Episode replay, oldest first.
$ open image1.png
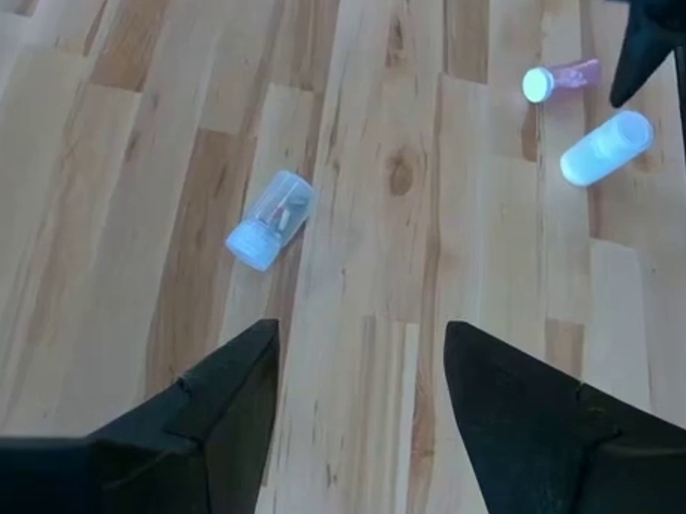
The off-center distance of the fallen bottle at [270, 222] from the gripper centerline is 4.7 centimeters to the left.
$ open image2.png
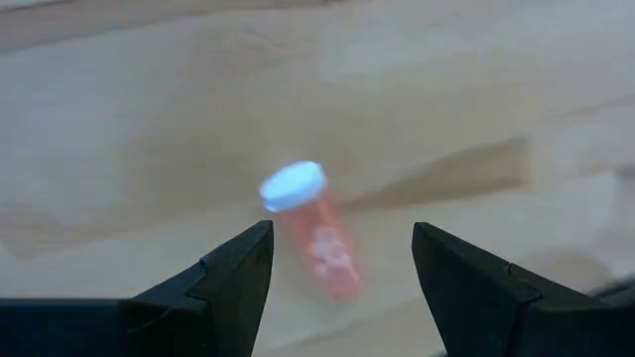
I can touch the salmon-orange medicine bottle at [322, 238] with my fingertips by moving 0.9 centimeters to the left, 2.9 centimeters down and 4.9 centimeters forward.
